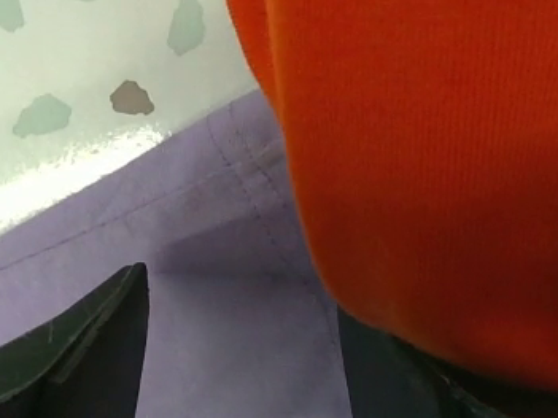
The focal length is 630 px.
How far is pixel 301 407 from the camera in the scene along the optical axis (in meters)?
0.16

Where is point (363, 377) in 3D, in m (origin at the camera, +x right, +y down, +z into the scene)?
(0.016, 0.033, 0.122)

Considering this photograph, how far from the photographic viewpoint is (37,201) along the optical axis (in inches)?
6.40

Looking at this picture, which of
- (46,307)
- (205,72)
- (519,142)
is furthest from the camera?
(46,307)

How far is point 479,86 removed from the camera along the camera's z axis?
3.11 inches

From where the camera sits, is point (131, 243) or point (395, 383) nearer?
point (395, 383)

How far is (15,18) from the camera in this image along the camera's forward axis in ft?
0.50

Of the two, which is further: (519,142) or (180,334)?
(180,334)

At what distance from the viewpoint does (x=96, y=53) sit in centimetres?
15.2

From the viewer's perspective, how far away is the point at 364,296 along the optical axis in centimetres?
9.7

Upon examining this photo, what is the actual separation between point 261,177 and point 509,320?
78mm

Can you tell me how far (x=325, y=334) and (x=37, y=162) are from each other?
8.7cm

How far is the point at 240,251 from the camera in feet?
0.52

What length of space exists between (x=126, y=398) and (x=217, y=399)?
49mm

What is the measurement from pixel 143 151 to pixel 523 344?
0.333 ft

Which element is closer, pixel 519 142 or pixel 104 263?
pixel 519 142

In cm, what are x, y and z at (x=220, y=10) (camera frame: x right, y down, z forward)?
(-1.4, -4.6, 14.5)

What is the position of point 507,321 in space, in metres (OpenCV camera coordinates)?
(0.031, 0.015, 0.087)

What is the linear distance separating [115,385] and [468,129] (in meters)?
0.07

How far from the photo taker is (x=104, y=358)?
0.10m

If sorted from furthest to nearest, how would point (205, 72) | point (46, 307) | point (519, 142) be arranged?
point (46, 307)
point (205, 72)
point (519, 142)

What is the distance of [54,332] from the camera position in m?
0.10
